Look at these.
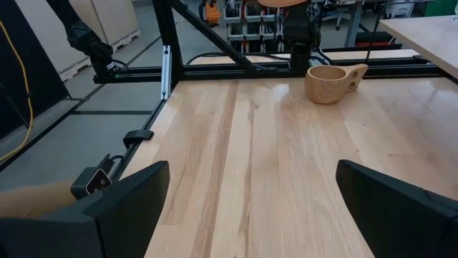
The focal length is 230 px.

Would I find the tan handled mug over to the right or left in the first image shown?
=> Right
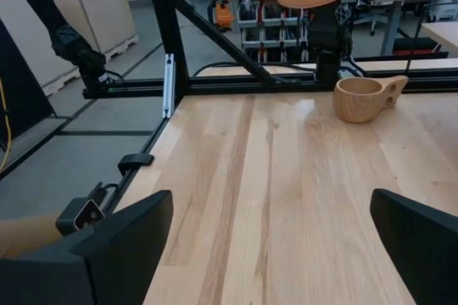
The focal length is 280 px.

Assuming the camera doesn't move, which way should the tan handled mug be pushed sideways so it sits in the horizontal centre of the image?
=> Left
